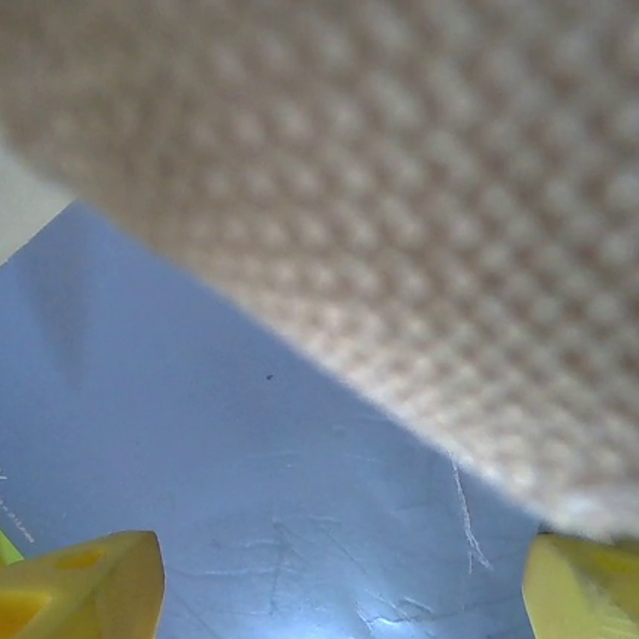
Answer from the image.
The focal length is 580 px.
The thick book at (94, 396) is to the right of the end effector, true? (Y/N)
N
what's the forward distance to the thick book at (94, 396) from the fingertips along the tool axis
roughly 2.9 centimeters
